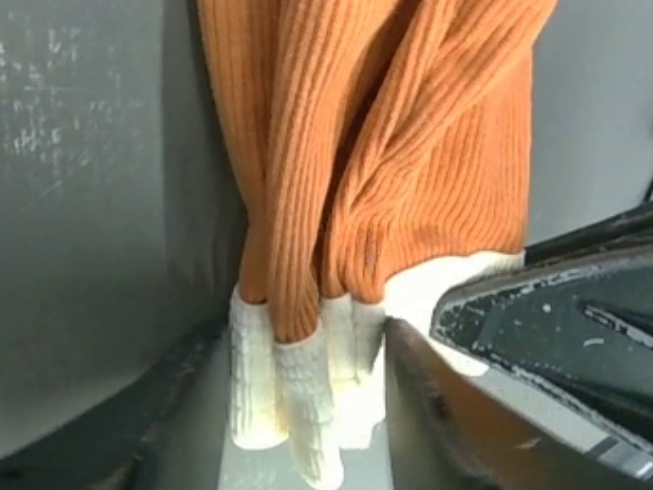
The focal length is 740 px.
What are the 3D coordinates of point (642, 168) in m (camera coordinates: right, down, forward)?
(0.117, -0.029, 0.279)

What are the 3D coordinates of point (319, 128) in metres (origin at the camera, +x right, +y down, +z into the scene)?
(-0.001, -0.019, 0.121)

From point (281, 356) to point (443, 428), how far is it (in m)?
0.054

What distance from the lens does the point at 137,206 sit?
5.11 inches

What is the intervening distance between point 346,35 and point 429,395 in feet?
0.183

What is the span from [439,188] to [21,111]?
8.2 centimetres

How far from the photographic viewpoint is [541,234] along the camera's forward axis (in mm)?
239

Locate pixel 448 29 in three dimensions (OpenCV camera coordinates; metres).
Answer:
(0.021, -0.037, 0.127)

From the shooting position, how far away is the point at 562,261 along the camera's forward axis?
164mm

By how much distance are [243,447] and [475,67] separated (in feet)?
0.289

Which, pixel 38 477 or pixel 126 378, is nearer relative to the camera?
pixel 38 477

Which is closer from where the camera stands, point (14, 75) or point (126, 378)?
point (14, 75)

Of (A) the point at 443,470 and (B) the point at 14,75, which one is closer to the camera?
(A) the point at 443,470

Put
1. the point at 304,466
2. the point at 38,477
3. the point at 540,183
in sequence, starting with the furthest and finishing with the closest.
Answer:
1. the point at 540,183
2. the point at 304,466
3. the point at 38,477

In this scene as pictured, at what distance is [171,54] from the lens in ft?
0.414

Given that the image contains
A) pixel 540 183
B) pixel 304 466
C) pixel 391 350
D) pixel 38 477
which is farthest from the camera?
pixel 540 183

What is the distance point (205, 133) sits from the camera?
0.136 m

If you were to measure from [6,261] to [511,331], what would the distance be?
10.7cm

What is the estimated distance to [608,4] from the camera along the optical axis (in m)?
0.227

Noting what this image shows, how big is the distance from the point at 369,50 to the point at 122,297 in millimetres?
61

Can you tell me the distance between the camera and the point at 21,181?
0.114 meters

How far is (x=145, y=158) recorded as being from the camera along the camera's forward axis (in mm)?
128

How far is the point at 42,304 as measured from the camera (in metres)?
0.122
